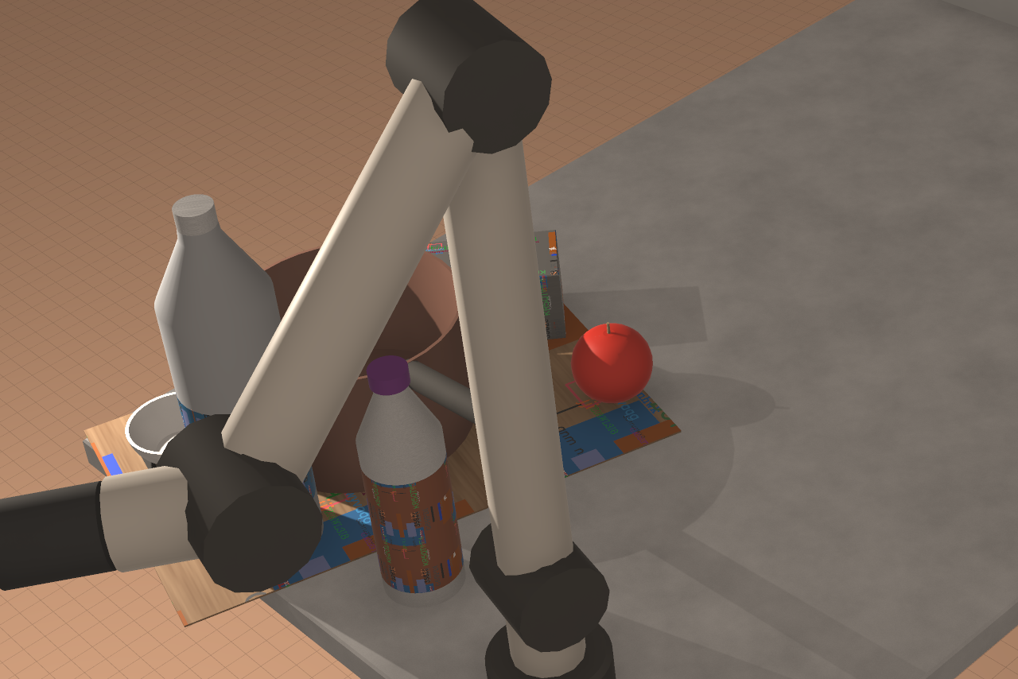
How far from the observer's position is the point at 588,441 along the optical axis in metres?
1.704

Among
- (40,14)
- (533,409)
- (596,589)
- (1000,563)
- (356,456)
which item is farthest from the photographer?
(40,14)

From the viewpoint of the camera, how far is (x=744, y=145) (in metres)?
2.055

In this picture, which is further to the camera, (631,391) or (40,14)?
(40,14)

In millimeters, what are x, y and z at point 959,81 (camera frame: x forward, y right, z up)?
(2110, 459, 263)

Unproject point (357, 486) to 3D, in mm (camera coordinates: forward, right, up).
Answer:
(1679, -123, -119)

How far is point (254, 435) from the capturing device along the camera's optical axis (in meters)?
1.123

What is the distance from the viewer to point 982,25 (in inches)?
86.57

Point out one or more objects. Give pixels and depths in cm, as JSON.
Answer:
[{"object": "bottle", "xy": [409, 490], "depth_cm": 150.0}]

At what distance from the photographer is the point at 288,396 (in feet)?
3.699

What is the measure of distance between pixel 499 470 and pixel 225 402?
274mm

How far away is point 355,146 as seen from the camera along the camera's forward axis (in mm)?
3668

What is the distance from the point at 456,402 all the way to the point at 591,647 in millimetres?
218

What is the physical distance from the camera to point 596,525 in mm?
1622

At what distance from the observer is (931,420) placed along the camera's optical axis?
1.681 meters

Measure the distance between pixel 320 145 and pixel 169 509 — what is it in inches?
102.78

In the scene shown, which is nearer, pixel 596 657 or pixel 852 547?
pixel 596 657

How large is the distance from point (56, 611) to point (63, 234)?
3.139ft
